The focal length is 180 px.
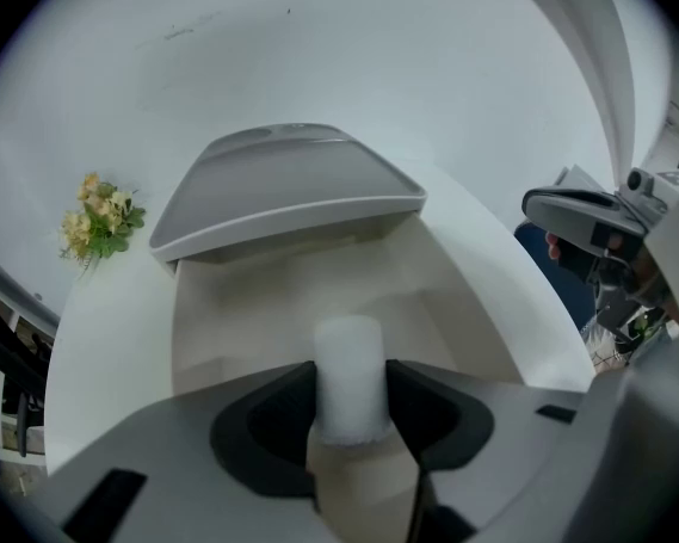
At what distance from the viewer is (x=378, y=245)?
18.8 centimetres

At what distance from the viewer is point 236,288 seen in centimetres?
14.6

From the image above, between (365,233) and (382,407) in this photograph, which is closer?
(382,407)

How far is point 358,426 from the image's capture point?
0.242 feet

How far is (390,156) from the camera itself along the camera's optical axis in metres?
0.379

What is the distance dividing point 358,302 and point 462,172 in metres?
0.573

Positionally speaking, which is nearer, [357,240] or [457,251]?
[357,240]

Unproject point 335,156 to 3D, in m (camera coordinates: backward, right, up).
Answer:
(-0.160, -0.004, 0.112)

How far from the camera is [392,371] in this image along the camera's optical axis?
0.084 meters

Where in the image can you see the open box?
(213,329)

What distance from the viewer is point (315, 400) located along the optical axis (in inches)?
3.38

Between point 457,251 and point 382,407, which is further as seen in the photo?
point 457,251

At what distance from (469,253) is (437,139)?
343 millimetres

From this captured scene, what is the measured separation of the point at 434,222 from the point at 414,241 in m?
0.134

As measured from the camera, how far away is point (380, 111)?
289 millimetres

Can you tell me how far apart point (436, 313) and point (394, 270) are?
0.056 m

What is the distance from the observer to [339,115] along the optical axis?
0.930 feet

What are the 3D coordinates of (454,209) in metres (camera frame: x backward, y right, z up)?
(-0.271, 0.197, 0.109)

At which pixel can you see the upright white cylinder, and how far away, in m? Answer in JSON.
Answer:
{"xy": [350, 365], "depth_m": 0.088}
